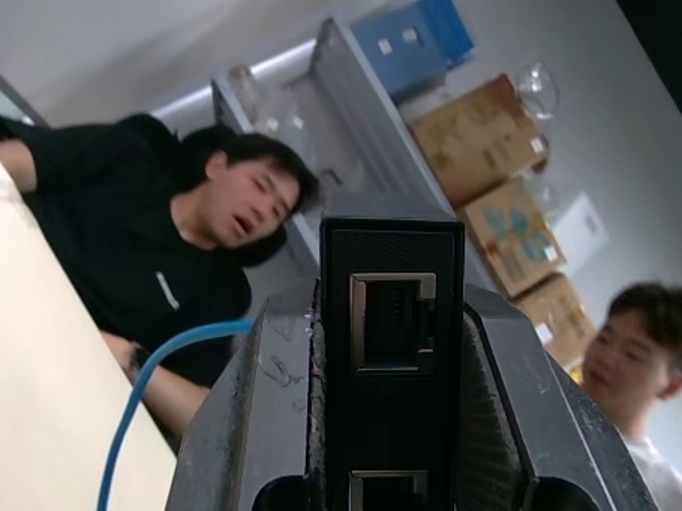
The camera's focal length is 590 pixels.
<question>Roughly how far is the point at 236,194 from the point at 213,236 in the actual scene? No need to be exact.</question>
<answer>4 inches</answer>
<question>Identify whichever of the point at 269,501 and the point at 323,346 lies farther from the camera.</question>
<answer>the point at 323,346</answer>
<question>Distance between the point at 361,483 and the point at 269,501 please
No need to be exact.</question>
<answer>1 inch</answer>
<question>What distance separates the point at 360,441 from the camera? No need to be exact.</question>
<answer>3 inches</answer>
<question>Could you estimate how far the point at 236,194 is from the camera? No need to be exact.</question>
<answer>41 inches</answer>
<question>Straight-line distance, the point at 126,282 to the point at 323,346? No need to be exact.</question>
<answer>39 inches</answer>
